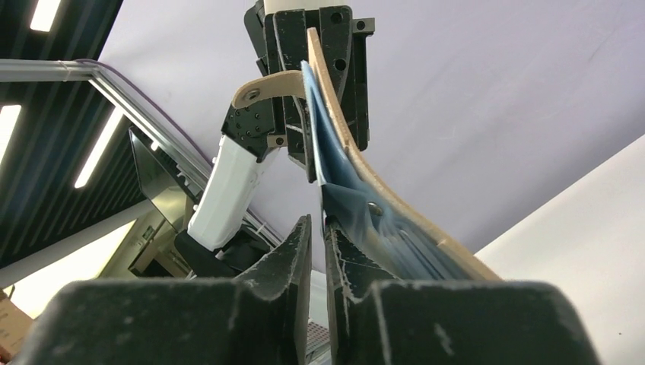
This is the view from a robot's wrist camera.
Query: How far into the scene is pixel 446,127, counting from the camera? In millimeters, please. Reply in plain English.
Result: It's 643 millimetres away.
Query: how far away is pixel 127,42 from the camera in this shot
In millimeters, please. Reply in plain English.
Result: Its depth is about 755 millimetres.
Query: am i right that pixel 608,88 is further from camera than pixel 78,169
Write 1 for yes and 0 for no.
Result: 0
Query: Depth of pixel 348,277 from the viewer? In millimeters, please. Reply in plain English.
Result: About 79 millimetres.
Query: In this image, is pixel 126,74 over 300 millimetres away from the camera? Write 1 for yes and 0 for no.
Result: 1
